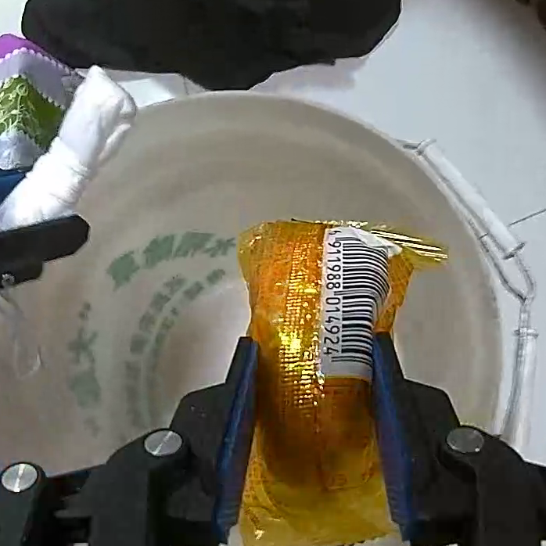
How much is the width of the barcode at (x=352, y=282) in millimeters?
About 16 millimeters
Let me check the distance from the barcode at (x=352, y=282) to the white bucket at (x=192, y=152). In millimeters, please.
About 154 millimeters
Along the viewing direction, how far away is the white bucket at (x=192, y=152) in millimeters?
About 248 millimeters
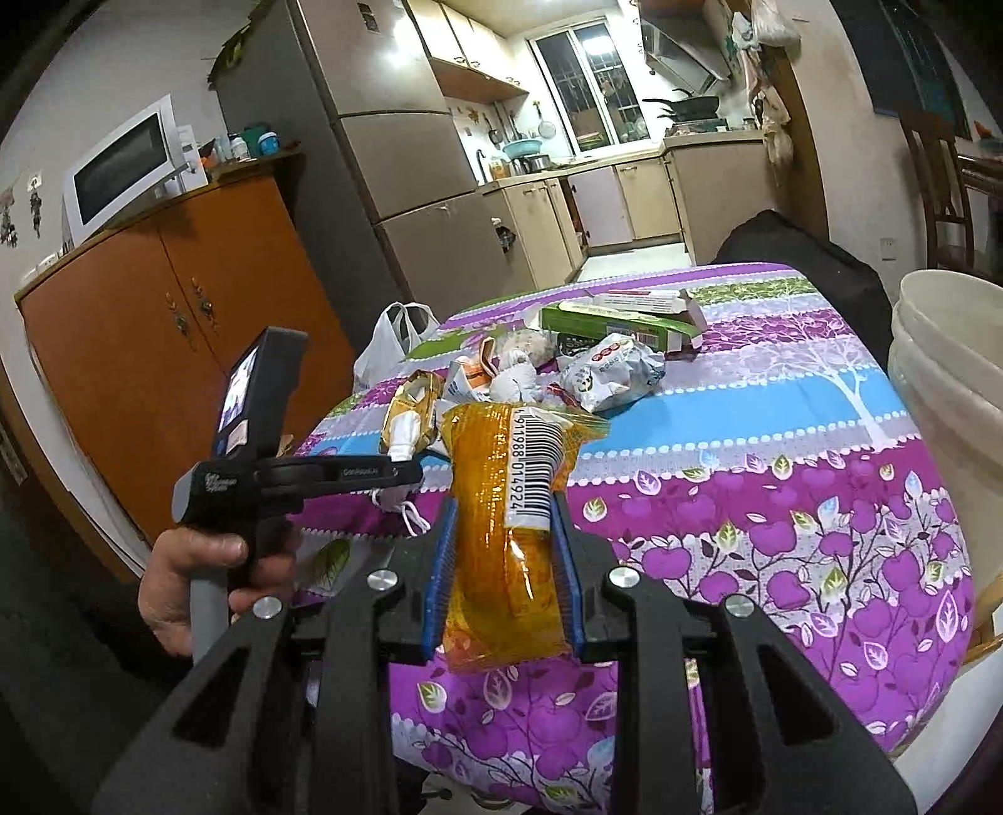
How much is the width of the white wrapper at (x=611, y=375) in millimeters?
About 51 millimeters
Let me check the distance from the white wrapper at (x=611, y=375) to the barcode at (x=534, y=439). In millimeters, please.
About 163 millimeters
Along the viewing direction, how far away is the white wrapper at (x=611, y=375) in millimeters?
About 273 millimeters
